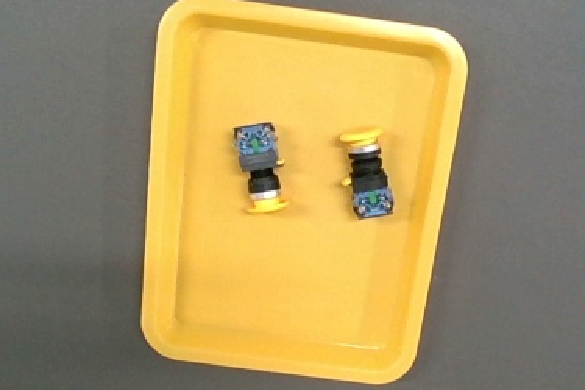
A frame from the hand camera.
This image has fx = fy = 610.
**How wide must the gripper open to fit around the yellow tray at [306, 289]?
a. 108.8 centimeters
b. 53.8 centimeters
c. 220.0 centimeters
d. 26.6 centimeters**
d.

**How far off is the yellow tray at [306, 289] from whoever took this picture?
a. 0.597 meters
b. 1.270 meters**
a.

